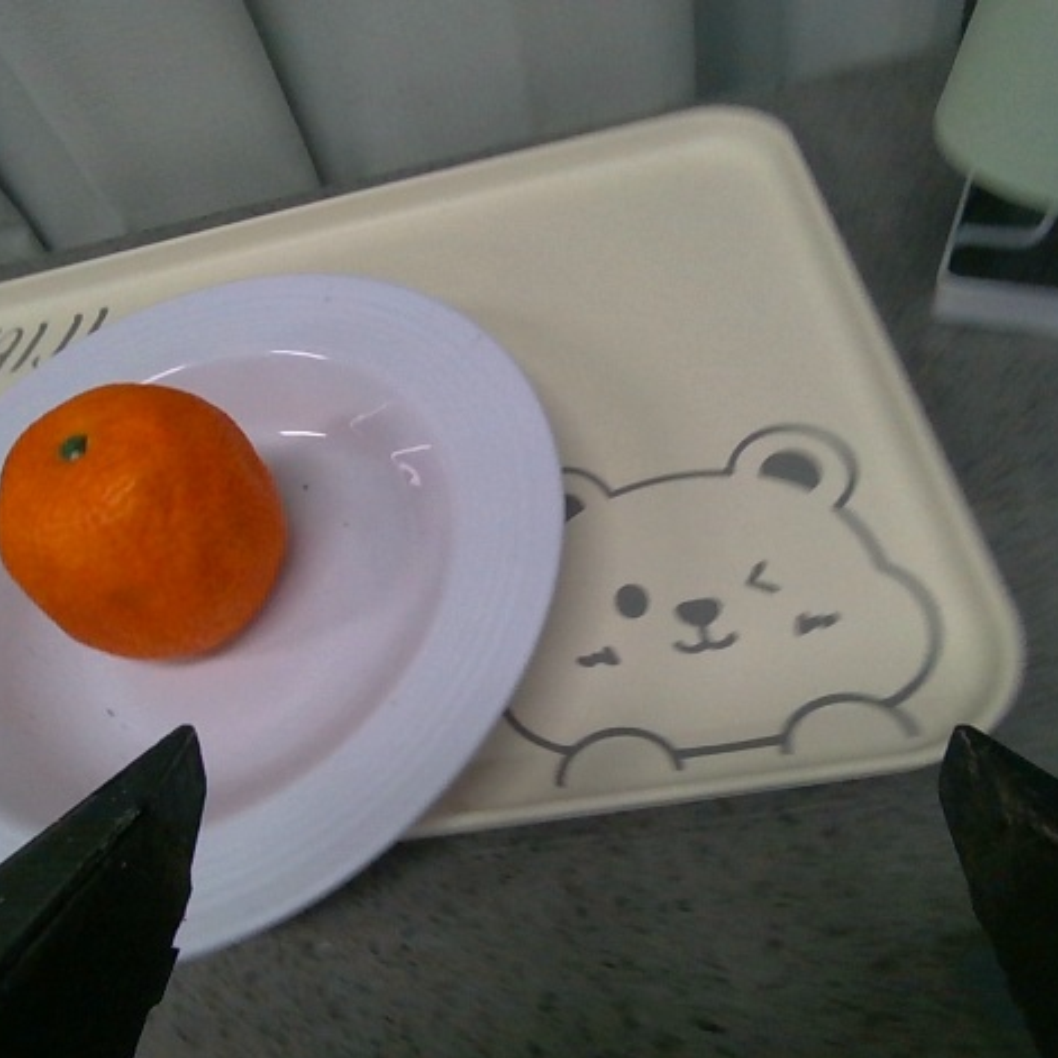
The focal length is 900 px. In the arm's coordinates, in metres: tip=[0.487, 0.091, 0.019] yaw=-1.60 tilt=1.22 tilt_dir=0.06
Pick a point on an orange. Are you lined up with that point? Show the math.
Orange: at (142, 533)
Spot straight below the gripper: (650, 1000)
Gap right in the picture ≈ -0.105 m
Gap up in the picture ≈ 0.093 m
Picture right, in the arm's axes = (cos(yaw), sin(yaw)) = (cos(-1.60), sin(-1.60)) = (-0.029, -1.000)
Picture up, in the arm's axes = (-sin(yaw), cos(yaw)) = (1.000, -0.029)
Move = gap right × picture right + gap up × picture up = -0.105 × (-0.029, -1.000) + 0.093 × (1.000, -0.029) = (0.096, 0.102) m
Goal = tip + move = (0.487, 0.091) + (0.096, 0.102) = (0.583, 0.193) m
Distance to move = √(0.096² + 0.102²) = 0.140 m
Lined up (within 0.02 m)? 0.140 ≥ 0.02, so no
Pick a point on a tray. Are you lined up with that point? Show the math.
Tray: at (785, 607)
Spot straight below the gripper: (650, 1000)
Gap right in the picture ≈ 0.046 m
Gap up in the picture ≈ 0.091 m
Picture right, in the arm's axes = (cos(yaw), sin(yaw)) = (cos(-1.60), sin(-1.60)) = (-0.029, -1.000)
Picture up, in the arm's axes = (-sin(yaw), cos(yaw)) = (1.000, -0.029)
Move = gap right × picture right + gap up × picture up = 0.046 × (-0.029, -1.000) + 0.091 × (1.000, -0.029) = (0.090, -0.049) m
Goal = tip + move = (0.487, 0.091) + (0.090, -0.049) = (0.577, 0.042) m
Distance to move = √(0.090² + (-0.049)²) = 0.102 m
Lined up (within 0.02 m)? 0.102 ≥ 0.02, so no
